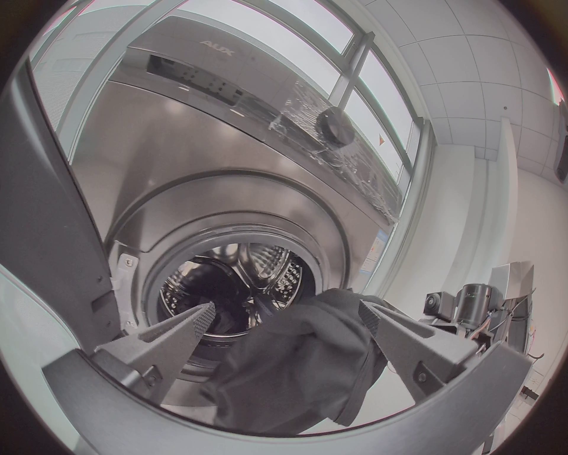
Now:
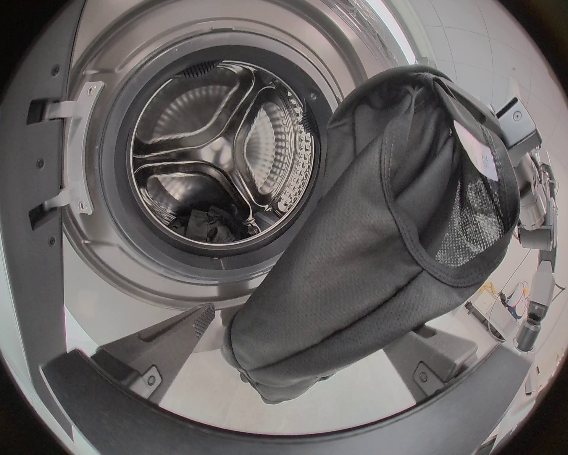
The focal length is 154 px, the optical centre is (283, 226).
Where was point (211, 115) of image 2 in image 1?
hidden
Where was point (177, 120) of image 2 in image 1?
hidden
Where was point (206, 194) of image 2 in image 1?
[213, 279]
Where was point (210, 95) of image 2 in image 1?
hidden
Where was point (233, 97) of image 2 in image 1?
hidden
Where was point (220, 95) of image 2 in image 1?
hidden
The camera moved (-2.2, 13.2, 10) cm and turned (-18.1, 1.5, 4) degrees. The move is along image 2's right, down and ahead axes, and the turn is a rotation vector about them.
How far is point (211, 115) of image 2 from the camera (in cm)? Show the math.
Match in image 1: hidden, so can't triangulate
Depth ≈ 31.2 cm
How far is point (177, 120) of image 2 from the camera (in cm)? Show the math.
Match in image 1: hidden, so can't triangulate
Depth ≈ 28.3 cm
